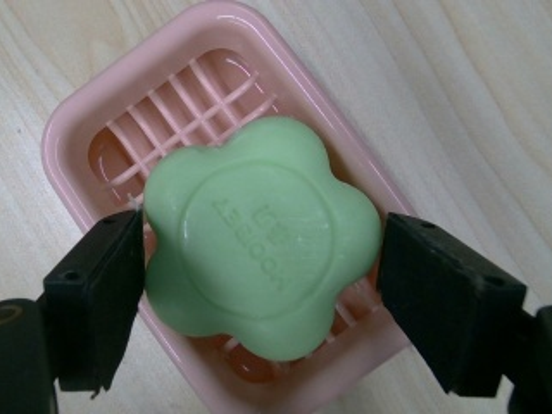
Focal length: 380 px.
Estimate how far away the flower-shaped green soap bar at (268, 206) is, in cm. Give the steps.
Actual size ~ 6.1 cm
Edge pixels: (187, 333), (314, 136)
Size in pixels = sqrt((314 - 187)**2 + (333 - 136)**2) = 234 px
Depth = focal length * actual size / size in pixels = 380 * 6.1 / 234 = 9.9 cm
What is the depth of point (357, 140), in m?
0.113
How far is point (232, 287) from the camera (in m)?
0.093
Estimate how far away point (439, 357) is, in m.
0.074
